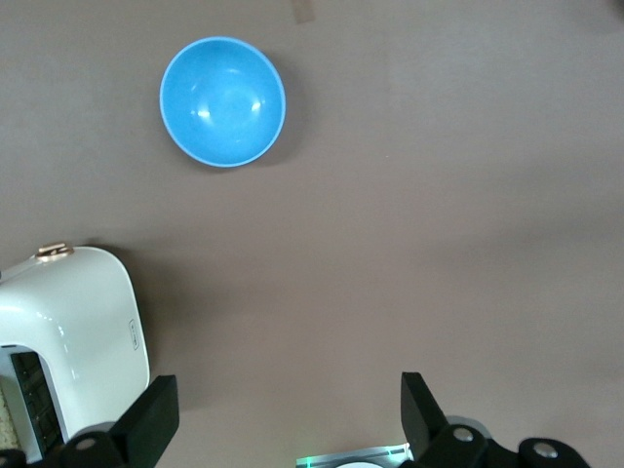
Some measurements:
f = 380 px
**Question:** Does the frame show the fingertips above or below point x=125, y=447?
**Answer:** In the frame, the fingertips are above point x=125, y=447.

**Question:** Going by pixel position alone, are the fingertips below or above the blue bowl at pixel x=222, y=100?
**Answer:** In the image, the fingertips are below the blue bowl at pixel x=222, y=100.

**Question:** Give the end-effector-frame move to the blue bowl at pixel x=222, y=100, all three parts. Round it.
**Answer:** 10 centimetres to the left, 20 centimetres up and 30 centimetres forward.

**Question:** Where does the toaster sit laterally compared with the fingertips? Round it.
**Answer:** 22 centimetres to the left, roughly.

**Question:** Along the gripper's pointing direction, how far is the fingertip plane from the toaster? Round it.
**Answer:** Approx. 18 centimetres.

